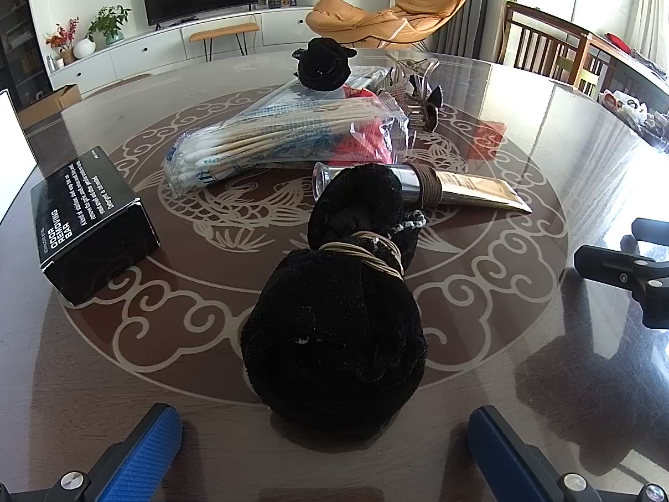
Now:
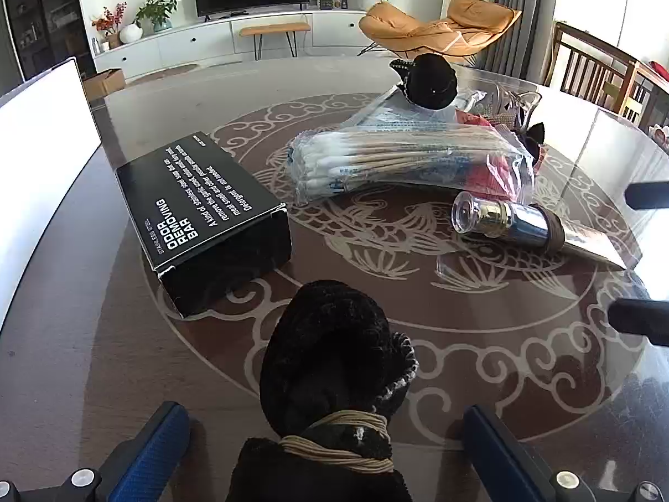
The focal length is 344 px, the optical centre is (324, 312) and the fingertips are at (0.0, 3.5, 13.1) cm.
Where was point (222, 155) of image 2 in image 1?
[108, 164]
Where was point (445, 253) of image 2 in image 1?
[304, 222]
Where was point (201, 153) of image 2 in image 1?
[93, 164]
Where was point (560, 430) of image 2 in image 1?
[421, 390]
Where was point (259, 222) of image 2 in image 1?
[116, 217]
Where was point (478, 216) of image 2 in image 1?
[327, 182]
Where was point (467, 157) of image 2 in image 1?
[328, 128]
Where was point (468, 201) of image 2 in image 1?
[321, 170]
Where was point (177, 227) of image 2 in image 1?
[60, 230]
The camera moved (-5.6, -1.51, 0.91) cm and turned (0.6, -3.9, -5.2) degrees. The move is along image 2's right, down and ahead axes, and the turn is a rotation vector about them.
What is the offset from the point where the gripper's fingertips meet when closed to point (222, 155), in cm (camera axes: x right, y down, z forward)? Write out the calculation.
Same point in image 1: (108, 164)
Lens distortion: too large to triangulate
Estimated depth ~ 16.0 cm
Right of the camera ~ -5.3 cm
Down from the camera ~ -8.1 cm
Offset = (right, down, depth) - fingertips = (-5.3, -8.1, 16.0) - (0.0, 3.5, 13.1) = (-5.3, -11.6, 2.9) cm
Would closing now pinch that exact spot? no
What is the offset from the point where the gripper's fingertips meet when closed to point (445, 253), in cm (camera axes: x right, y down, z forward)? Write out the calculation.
Same point in image 1: (304, 222)
Lens distortion: small
With the camera's turn undone = (304, 222) rotated by (-0.6, 3.9, 5.2) degrees = (335, 226)
Disparity in x = 335 - 445 = -110 px
Pixels from centre = 335 - 324 = 11 px
Depth = (focal length * move right - pixels from centre * move ahead) / disparity = (344 * (-5.6) - 11 * 0.91) / (-110) = (-1926.4 - 10.01) / (-110) = -1936.41 / (-110) = 17.6 cm
Right of the camera ~ 6.5 cm
Down from the camera ~ -3.2 cm
Offset = (right, down, depth) - fingertips = (6.5, -3.2, 17.6) - (0.0, 3.5, 13.1) = (6.5, -6.7, 4.5) cm
Would closing now pinch that exact spot? no
